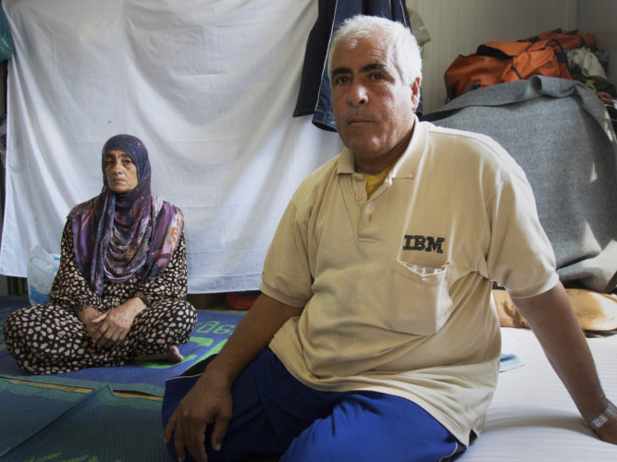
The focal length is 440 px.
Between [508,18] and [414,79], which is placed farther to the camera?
[508,18]

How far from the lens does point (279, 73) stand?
247 centimetres

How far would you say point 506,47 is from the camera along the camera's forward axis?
2.18 meters

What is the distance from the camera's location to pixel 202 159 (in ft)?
8.51

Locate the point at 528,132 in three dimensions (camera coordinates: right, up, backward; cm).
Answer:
(95, 42, -190)

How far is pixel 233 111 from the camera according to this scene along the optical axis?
254cm

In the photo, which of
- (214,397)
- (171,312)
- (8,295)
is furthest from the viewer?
(8,295)

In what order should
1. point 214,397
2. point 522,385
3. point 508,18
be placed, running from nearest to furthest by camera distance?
1. point 214,397
2. point 522,385
3. point 508,18

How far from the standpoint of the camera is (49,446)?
3.78ft

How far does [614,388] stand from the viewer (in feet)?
3.70

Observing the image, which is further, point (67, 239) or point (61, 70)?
point (61, 70)

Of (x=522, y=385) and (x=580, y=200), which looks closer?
(x=522, y=385)

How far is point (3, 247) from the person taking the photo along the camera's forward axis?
287cm

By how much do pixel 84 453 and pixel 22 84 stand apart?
2.62 meters

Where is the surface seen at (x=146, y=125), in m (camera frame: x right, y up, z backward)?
(-0.97, 0.64, -2.64)

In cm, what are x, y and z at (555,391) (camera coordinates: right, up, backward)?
(60, -39, -108)

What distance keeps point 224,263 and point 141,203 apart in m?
0.73

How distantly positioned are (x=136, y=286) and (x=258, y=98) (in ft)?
4.09

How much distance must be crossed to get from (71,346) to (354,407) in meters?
1.35

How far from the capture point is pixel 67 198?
2777 millimetres

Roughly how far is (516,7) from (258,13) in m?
1.49

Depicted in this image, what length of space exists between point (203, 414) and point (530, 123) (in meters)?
1.75

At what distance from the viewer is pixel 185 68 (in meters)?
2.57
